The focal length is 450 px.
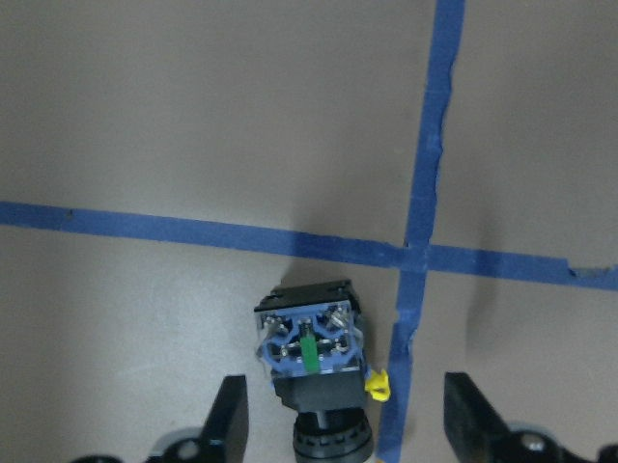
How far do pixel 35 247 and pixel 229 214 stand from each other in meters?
0.08

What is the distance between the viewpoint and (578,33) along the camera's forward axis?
15.1cm

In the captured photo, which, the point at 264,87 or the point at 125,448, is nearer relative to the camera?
the point at 264,87

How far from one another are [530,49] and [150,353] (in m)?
0.18

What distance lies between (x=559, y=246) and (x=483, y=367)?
0.05m

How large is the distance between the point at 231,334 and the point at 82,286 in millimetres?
65

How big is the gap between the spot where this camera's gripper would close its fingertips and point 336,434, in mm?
14

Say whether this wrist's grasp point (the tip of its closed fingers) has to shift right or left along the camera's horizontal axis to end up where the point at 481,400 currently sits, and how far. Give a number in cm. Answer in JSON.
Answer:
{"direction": "right", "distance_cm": 3.8}

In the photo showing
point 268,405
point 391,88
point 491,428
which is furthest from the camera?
point 268,405

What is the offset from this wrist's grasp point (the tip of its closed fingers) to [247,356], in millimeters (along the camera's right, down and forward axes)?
(-37, -8, 21)

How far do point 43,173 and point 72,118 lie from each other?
26 millimetres

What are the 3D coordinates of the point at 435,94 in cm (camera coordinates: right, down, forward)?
(4.4, -4.9, 15.9)

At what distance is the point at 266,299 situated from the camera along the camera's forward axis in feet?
0.53

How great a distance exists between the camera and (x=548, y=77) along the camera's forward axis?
15.4cm

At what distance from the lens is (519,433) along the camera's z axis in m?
0.11

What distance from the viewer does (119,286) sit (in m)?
0.18

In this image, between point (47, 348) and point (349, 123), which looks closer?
point (349, 123)

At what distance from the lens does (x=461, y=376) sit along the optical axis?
0.15m

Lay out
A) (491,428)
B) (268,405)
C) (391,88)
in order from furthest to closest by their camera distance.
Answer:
1. (268,405)
2. (391,88)
3. (491,428)

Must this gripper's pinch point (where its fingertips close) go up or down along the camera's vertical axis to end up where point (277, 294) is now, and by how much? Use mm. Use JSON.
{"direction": "up", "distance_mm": 35}

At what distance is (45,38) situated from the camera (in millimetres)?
172

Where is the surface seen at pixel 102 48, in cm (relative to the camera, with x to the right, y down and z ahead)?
(-7.9, -7.0, 17.0)

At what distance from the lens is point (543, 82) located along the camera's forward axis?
154mm

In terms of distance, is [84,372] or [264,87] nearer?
[264,87]

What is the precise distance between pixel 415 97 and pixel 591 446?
14.8cm

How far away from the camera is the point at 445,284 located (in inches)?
6.61

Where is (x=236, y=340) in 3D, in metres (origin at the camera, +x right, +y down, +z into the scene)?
(-0.030, 0.043, 0.181)
